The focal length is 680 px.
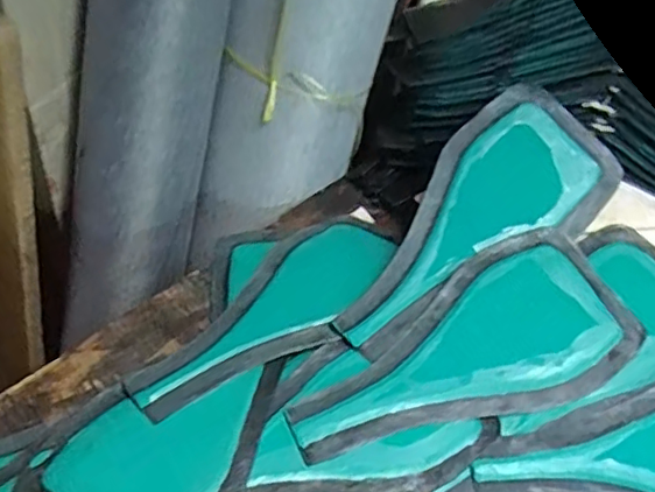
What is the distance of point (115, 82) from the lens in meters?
0.492

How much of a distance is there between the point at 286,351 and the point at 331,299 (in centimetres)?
5.0

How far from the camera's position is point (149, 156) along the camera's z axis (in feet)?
1.689

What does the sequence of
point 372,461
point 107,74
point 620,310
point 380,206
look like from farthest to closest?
point 380,206
point 107,74
point 620,310
point 372,461

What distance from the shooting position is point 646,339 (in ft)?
1.348

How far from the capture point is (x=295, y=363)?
0.414m

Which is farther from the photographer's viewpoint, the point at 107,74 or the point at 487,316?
the point at 107,74

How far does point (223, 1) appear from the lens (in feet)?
1.612

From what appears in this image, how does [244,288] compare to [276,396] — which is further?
[244,288]

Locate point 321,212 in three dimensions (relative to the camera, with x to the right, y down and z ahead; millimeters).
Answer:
(-5, -26, 537)

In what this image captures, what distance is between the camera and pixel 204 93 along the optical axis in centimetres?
51.3

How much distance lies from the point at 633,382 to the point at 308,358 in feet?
0.629

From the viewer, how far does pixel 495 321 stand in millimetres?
425

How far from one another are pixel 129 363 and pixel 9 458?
8.6 centimetres

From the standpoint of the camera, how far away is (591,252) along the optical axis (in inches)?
17.71

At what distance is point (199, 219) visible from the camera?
575 mm

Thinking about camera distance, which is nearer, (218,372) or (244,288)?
(218,372)

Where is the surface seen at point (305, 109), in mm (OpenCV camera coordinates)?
(-16, -102, 507)

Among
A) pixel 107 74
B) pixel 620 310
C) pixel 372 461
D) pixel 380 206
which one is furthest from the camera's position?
pixel 380 206

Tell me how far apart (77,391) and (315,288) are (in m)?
0.159

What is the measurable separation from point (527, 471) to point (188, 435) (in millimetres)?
189

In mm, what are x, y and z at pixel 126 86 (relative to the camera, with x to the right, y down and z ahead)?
(-144, -114, 491)

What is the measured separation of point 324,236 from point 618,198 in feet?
0.669
